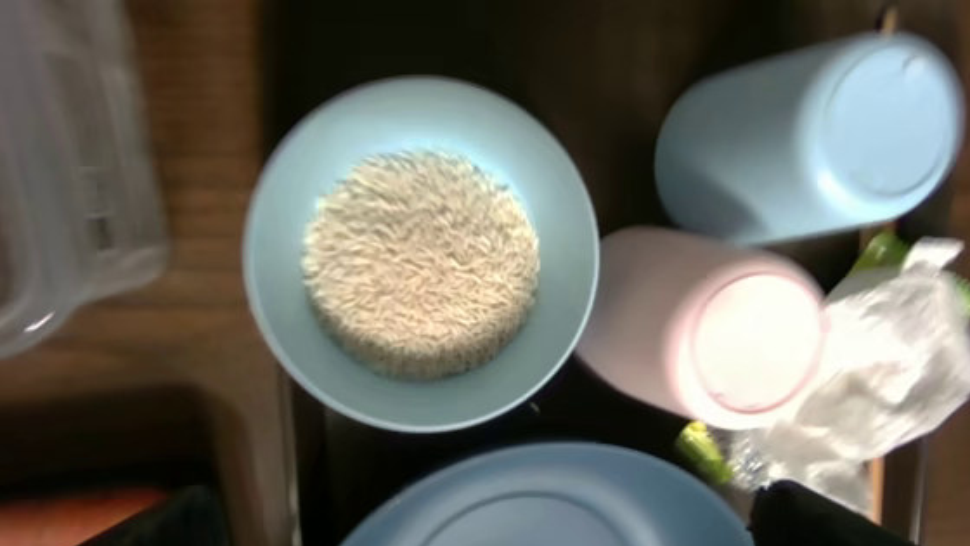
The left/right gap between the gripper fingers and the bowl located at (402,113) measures 3.1 centimeters left.
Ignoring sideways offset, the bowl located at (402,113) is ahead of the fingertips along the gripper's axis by 14.2 centimeters.
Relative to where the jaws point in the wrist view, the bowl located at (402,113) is 4.8 centimeters up.
